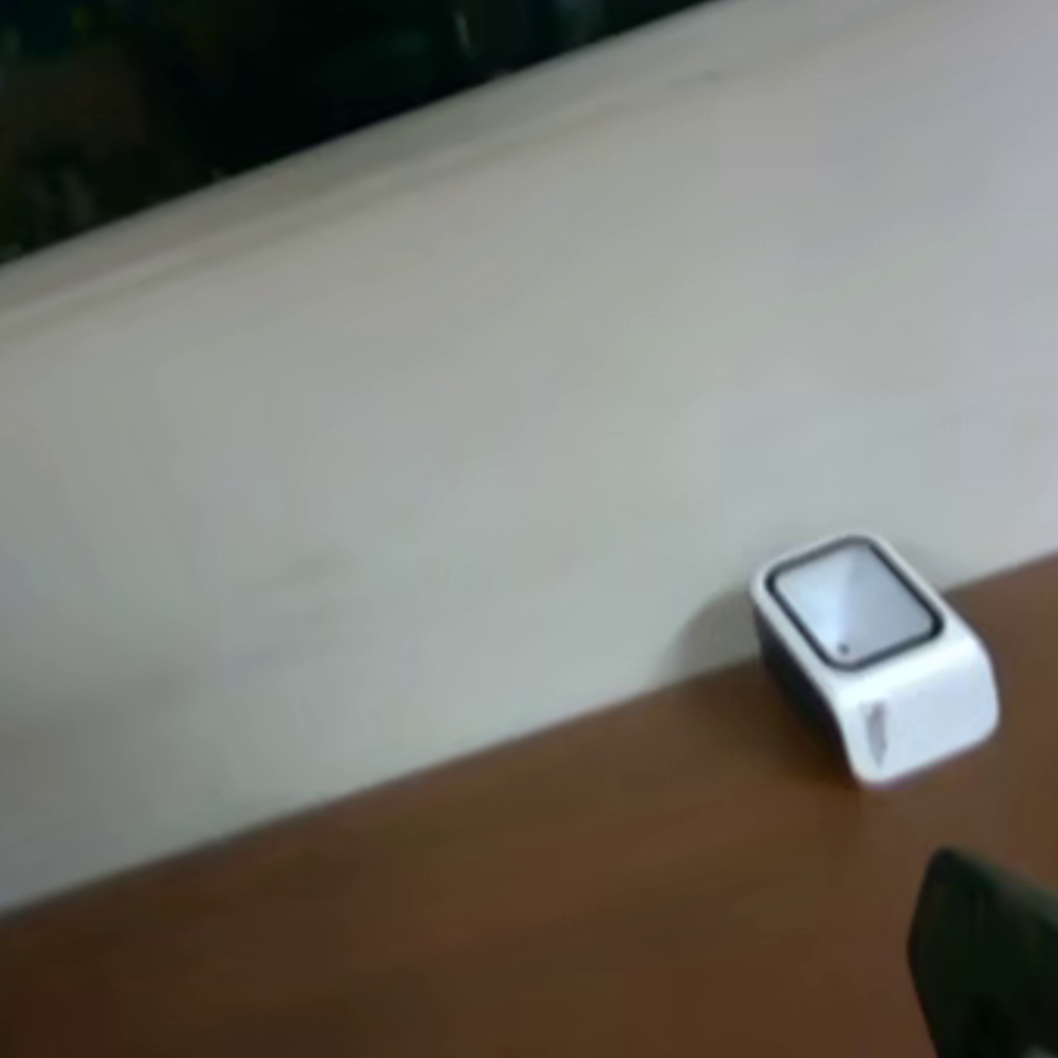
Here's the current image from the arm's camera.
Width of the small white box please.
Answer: About 3.8 in
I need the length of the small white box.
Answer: About 5.5 in
